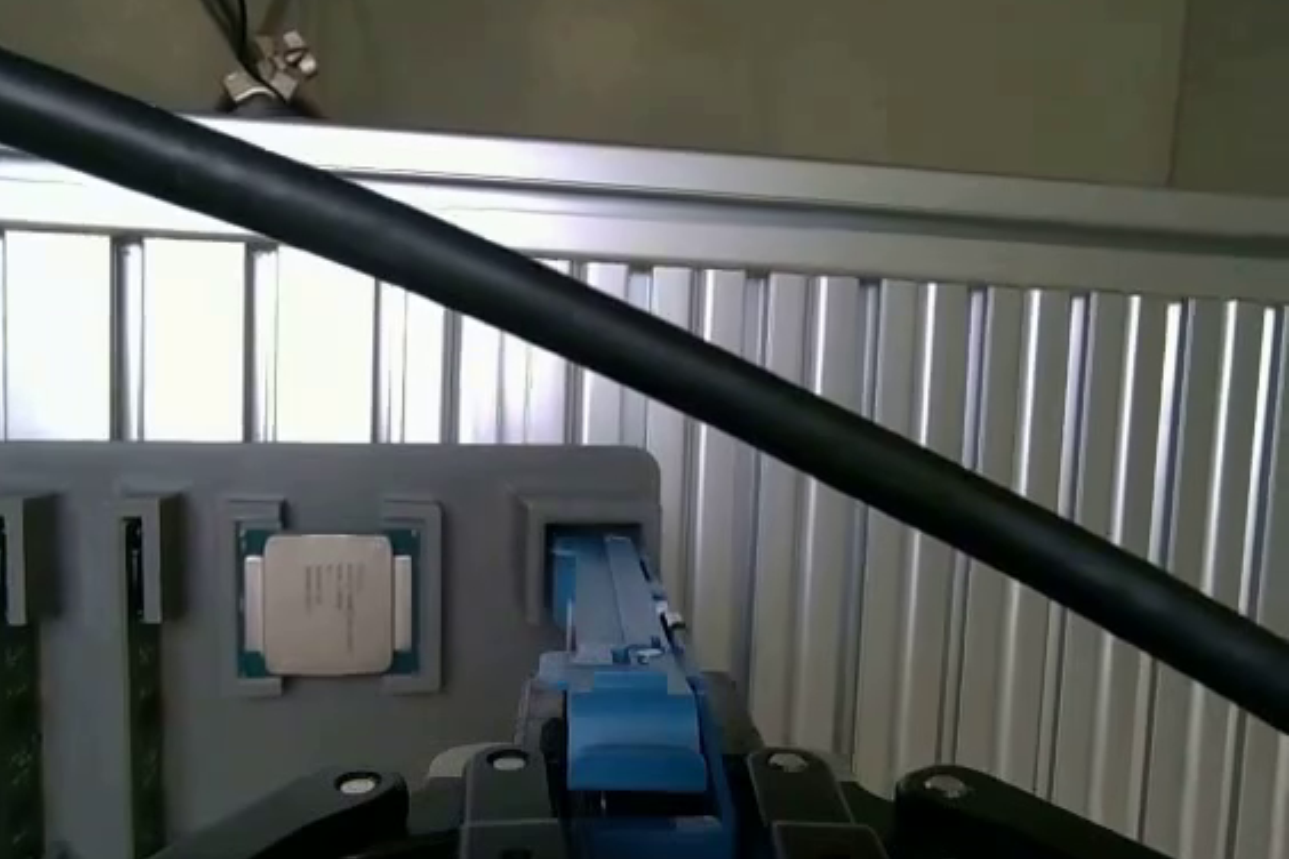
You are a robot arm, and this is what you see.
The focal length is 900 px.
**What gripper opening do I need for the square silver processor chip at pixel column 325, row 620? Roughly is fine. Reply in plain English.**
4 cm, roughly.

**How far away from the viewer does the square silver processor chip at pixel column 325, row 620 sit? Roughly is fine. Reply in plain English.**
Looks like 27 cm.

